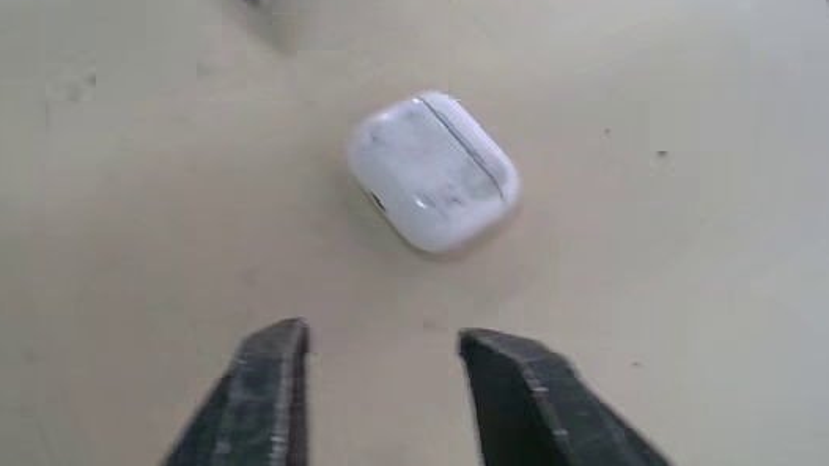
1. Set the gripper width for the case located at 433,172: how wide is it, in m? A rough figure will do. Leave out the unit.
0.04
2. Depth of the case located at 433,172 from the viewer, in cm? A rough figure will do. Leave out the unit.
20
